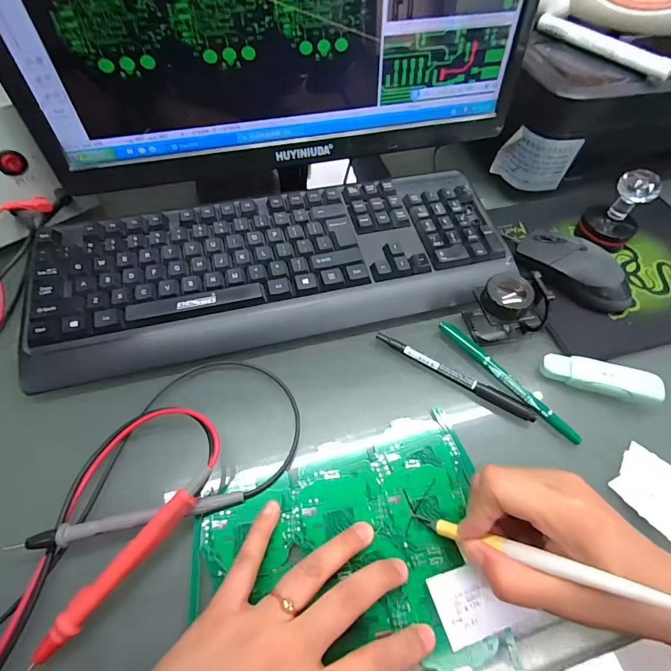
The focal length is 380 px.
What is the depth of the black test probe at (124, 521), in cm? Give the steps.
Edges: (5, 549), (243, 493)
Actual size across the line of sight ~ 15.7 cm
Size in pixels = sqrt((243 - 5)**2 + (549 - 493)**2) = 244 px
Distance from the camera = focal length * actual size / size in pixels = 380 * 15.7 / 244 = 24.5 cm
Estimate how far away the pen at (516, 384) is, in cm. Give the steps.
Edges: (441, 322), (580, 443)
Actual size across the line of sight ~ 15.4 cm
Size in pixels = sqrt((580 - 441)**2 + (443 - 322)**2) = 184 px
Distance from the camera = focal length * actual size / size in pixels = 380 * 15.4 / 184 = 31.8 cm
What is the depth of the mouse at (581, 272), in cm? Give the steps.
Edges: (524, 237), (632, 305)
Actual size across the line of sight ~ 12.6 cm
Size in pixels = sqrt((632 - 524)**2 + (305 - 237)**2) = 128 px
Distance from the camera = focal length * actual size / size in pixels = 380 * 12.6 / 128 = 37.4 cm
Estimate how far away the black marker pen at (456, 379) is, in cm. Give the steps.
Edges: (377, 334), (536, 419)
Actual size across the line of sight ~ 15.1 cm
Size in pixels = sqrt((536 - 377)**2 + (419 - 334)**2) = 180 px
Distance from the camera = focal length * actual size / size in pixels = 380 * 15.1 / 180 = 31.9 cm
